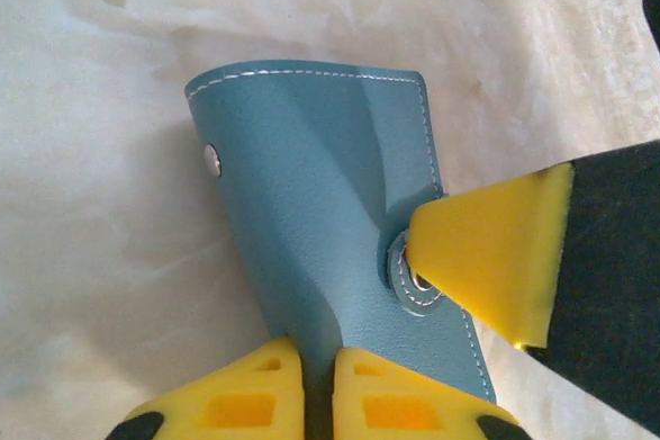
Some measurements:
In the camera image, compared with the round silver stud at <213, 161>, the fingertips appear lower.
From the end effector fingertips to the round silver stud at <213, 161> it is 1.9 inches.
